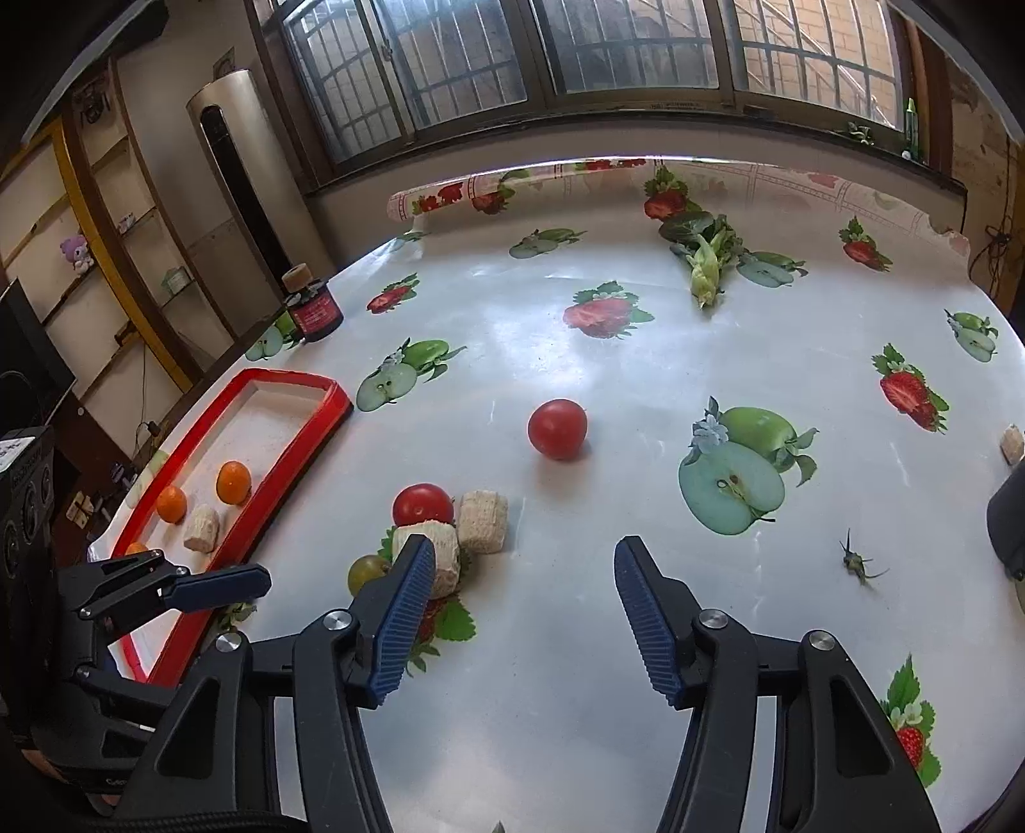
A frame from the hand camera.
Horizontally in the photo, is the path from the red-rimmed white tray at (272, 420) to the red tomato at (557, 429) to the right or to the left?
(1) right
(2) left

1

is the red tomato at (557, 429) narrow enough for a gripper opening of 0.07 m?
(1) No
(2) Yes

2

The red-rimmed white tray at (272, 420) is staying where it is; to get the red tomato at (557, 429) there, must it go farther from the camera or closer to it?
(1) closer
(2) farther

2

